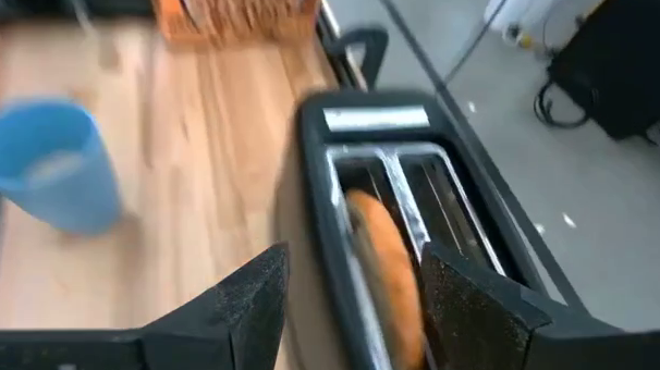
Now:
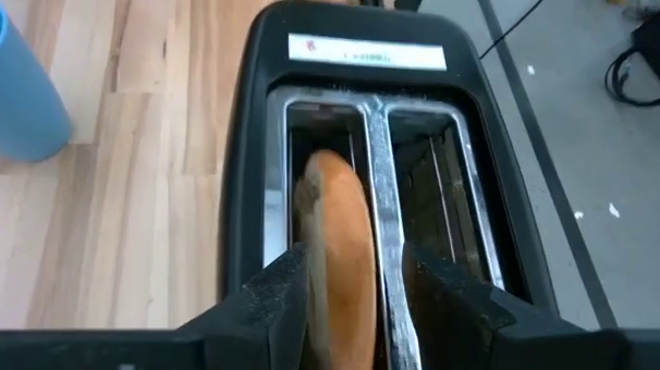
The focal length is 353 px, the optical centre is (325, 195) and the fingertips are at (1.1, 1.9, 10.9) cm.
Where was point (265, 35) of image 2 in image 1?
[308, 120]
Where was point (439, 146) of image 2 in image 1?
[432, 174]
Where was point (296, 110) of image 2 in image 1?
[340, 164]
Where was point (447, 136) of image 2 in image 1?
[436, 167]
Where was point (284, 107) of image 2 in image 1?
[333, 163]
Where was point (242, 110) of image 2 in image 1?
[308, 173]
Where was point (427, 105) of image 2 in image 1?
[421, 149]
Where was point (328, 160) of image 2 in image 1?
[359, 196]
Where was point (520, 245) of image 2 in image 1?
[510, 246]
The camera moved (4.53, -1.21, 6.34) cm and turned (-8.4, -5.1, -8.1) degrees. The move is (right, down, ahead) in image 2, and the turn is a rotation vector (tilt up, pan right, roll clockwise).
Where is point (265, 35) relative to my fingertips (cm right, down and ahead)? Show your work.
Match in image 1: (308, 120)
Lens distortion: small
Corrected for the turn = (308, 120) rotated by (8.4, 5.1, 8.1) degrees = (354, 64)
Shift in x = 354 − 265 = 89 px
Pixels from centre = 354 − 325 = 29 px
Depth = (focal length × move right − pixels from centre × move ahead) / shift = (353 × 4.53 − 29 × 6.34) / 89 = (1599.09 − 183.86) / 89 = 1415.23 / 89 = 15.9 cm
Right of the camera = (x − centre x) × depth / focal length = (265 − 325) × 15.9 / 353 = -2.7 cm
Down from the camera = (y − centre y) × depth / focal length = (35 − 195) × 15.9 / 353 = -7.2 cm
Offset = (right, down, depth) − fingertips = (-2.7, -7.2, 15.9) − (1.1, 1.9, 10.9) = (-3.8, -9.1, 5.0) cm
Between the fingers? no
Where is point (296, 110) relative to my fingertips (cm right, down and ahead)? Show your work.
Match in image 1: (340, 164)
Lens distortion: small
Corrected for the turn = (340, 164) rotated by (8.4, 5.1, 8.1) degrees = (380, 115)
Shift in x = 380 − 296 = 84 px
Pixels from centre = 380 − 325 = 55 px
Depth = (focal length × move right − pixels from centre × move ahead) / shift = (353 × 4.53 − 55 × 6.34) / 84 = (1599.09 − 348.7) / 84 = 1250.39 / 84 = 14.9 cm
Right of the camera = (x − centre x) × depth / focal length = (296 − 325) × 14.9 / 353 = -1.2 cm
Down from the camera = (y − centre y) × depth / focal length = (110 − 195) × 14.9 / 353 = -3.6 cm
Offset = (right, down, depth) − fingertips = (-1.2, -3.6, 14.9) − (1.1, 1.9, 10.9) = (-2.3, -5.5, 4.0) cm
Between the fingers? no
